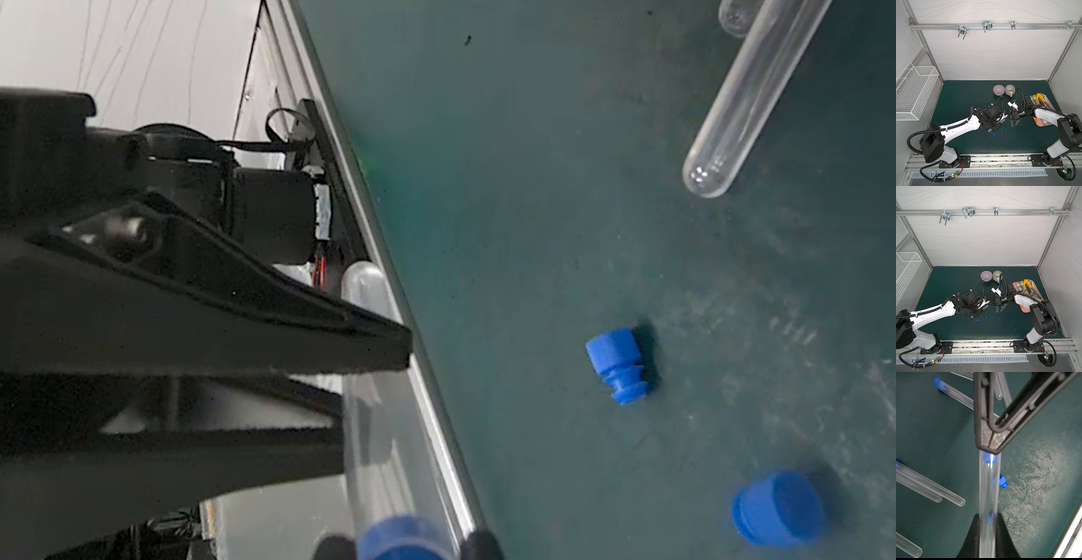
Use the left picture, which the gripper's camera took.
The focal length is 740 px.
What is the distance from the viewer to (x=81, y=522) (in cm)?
13.8

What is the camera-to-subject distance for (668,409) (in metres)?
0.243

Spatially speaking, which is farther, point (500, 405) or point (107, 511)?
point (500, 405)

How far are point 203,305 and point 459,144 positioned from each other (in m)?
0.240

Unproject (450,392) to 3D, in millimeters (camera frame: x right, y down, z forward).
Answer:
(0, 47, 363)

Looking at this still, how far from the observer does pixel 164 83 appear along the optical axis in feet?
2.328

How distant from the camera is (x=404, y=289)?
1.338ft

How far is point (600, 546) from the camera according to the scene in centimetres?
27.2

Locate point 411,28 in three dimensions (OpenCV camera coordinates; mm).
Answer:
(-21, -134, 404)

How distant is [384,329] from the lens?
14.4cm

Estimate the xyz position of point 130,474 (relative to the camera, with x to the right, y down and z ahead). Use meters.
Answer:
(-0.059, 0.033, 0.139)

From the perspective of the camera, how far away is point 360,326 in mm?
143

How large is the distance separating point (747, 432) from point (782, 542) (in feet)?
0.098

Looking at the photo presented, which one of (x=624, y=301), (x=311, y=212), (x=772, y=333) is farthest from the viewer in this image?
(x=311, y=212)

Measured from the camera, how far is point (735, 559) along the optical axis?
0.223 meters

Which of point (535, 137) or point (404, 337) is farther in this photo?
point (535, 137)

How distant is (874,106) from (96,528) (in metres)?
0.191

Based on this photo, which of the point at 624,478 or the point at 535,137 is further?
the point at 535,137

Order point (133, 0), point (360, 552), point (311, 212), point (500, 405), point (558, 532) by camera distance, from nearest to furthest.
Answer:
point (360, 552) → point (558, 532) → point (500, 405) → point (311, 212) → point (133, 0)

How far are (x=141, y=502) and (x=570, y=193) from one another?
18.8 cm

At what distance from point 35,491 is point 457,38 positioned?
10.96 inches

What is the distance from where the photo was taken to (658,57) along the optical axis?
0.241m
